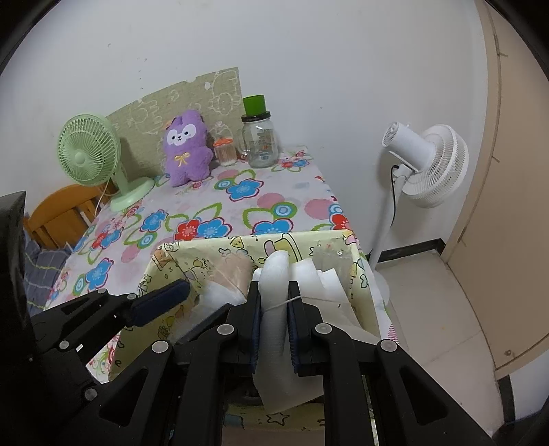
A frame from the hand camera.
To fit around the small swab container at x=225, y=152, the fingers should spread 2.3 in.
